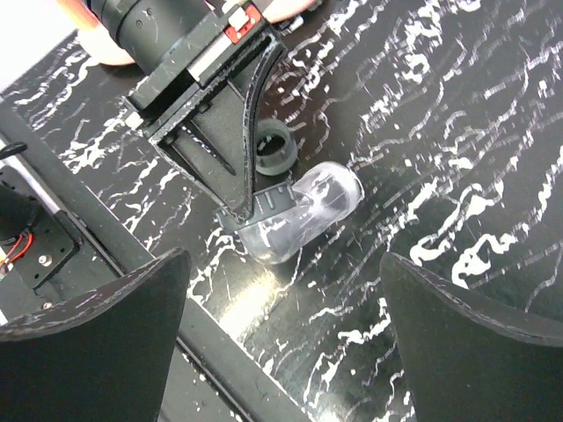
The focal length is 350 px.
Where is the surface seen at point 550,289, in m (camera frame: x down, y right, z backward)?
(0.065, 0.231, -0.297)

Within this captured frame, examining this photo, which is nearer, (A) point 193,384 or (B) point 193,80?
(B) point 193,80

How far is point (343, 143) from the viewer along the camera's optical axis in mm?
395

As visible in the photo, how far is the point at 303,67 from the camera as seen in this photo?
452mm

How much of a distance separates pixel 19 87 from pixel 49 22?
131mm

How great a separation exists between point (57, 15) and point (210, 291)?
1.903 ft

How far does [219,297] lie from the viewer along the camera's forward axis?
1.161 ft

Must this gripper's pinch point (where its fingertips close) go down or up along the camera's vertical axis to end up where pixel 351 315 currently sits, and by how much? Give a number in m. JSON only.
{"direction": "down", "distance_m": 0.075}

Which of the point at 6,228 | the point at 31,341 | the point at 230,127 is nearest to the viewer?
the point at 31,341

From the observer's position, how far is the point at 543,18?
407 mm

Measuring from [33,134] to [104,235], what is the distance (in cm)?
23.6

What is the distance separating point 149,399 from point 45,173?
479 millimetres

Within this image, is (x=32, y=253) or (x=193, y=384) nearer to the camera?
(x=193, y=384)

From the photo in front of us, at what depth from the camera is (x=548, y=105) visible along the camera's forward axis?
0.36m

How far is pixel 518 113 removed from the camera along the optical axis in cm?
36.6

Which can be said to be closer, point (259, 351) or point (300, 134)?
point (259, 351)

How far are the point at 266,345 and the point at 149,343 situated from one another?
22.9cm

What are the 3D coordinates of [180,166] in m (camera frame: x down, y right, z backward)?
(-0.031, -0.066, -0.219)

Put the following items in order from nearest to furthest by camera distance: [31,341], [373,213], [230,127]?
[31,341] → [230,127] → [373,213]

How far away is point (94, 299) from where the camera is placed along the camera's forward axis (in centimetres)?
9.5

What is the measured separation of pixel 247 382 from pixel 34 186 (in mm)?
389

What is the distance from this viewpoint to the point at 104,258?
0.40m

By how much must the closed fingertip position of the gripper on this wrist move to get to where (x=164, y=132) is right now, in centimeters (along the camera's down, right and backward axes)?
(-6.9, -7.0, -5.5)

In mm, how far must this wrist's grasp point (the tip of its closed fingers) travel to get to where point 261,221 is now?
100

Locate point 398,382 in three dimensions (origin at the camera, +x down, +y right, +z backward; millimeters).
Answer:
(144, 98, -293)

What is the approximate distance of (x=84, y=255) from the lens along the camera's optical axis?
1.326ft

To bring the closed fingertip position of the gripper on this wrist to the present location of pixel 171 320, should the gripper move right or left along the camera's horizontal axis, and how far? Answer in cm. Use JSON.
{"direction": "left", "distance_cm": 4.3}
